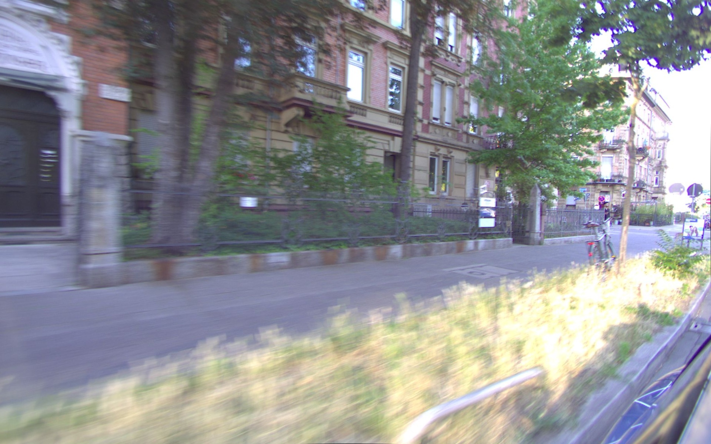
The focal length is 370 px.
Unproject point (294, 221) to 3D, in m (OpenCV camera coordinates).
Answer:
(-1.19, 0.06, 7.85)

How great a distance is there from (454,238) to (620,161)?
40.8 meters

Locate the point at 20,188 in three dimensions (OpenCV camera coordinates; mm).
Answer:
(-7315, -625, 8148)

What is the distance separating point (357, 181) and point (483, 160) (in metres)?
12.0

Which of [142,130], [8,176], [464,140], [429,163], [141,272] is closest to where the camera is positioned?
[141,272]

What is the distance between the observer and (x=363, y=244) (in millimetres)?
7623

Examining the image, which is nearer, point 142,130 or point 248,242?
point 248,242

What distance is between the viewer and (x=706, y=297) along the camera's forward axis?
6.53 meters

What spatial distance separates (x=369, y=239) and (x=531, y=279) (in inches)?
125

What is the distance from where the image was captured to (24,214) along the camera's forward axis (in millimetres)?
8221

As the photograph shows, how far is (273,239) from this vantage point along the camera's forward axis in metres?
6.45

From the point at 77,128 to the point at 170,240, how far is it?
506 centimetres

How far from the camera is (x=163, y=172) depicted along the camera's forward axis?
18.0 feet

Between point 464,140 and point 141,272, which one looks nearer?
point 141,272

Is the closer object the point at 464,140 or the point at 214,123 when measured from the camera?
the point at 214,123

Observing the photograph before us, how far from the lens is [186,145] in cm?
626

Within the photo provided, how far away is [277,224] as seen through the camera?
7368 millimetres

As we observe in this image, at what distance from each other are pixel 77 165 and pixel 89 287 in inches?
202

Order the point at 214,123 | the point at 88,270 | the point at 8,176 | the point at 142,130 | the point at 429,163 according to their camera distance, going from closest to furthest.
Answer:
the point at 88,270 → the point at 214,123 → the point at 8,176 → the point at 142,130 → the point at 429,163

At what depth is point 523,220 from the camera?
1380cm

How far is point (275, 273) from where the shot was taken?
6022 mm

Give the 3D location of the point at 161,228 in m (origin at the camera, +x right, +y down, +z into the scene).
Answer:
(-2.91, 0.16, 5.64)

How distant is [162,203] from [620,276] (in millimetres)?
7466
